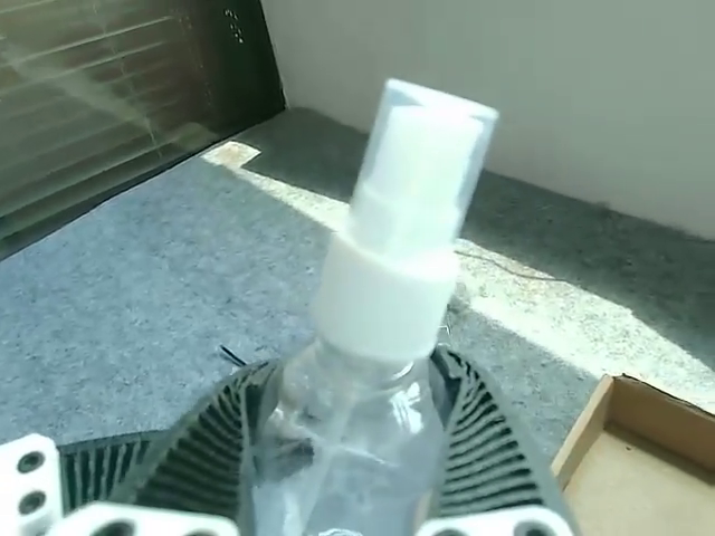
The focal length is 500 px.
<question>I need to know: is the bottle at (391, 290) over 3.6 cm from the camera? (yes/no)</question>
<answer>Yes</answer>
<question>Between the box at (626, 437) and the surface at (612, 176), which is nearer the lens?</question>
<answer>box at (626, 437)</answer>
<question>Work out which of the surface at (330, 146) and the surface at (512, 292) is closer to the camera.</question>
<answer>surface at (512, 292)</answer>
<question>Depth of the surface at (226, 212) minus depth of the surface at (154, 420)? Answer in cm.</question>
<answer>18</answer>
